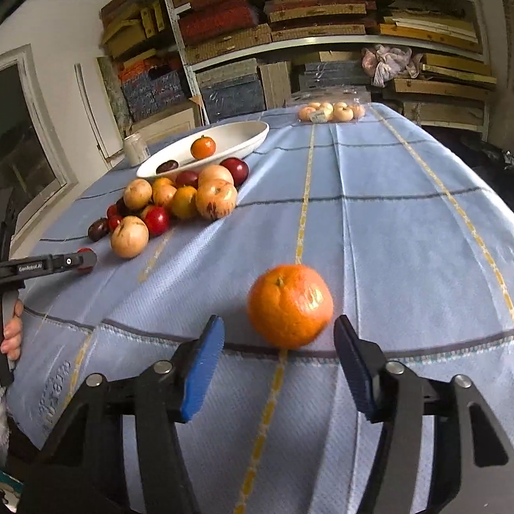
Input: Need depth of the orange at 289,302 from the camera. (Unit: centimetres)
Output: 11.7
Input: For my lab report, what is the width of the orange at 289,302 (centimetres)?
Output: 4.4
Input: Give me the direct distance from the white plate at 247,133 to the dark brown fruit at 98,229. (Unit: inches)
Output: 13.2
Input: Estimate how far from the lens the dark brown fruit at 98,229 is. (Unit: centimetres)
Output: 28.9
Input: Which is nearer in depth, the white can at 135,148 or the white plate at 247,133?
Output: white plate
